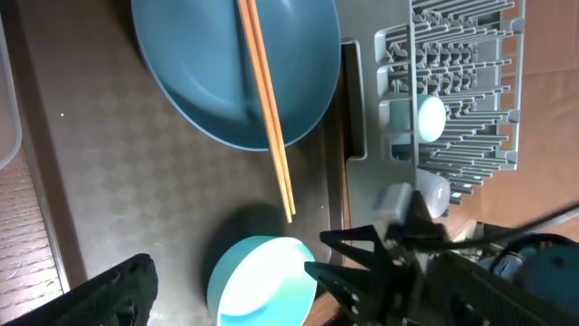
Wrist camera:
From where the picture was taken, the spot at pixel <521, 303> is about 0.061 meters away.
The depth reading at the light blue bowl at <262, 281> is 0.333 meters.
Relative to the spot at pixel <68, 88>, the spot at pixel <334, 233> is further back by 0.106 meters.
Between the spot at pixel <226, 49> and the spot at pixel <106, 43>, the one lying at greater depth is the spot at pixel <226, 49>.
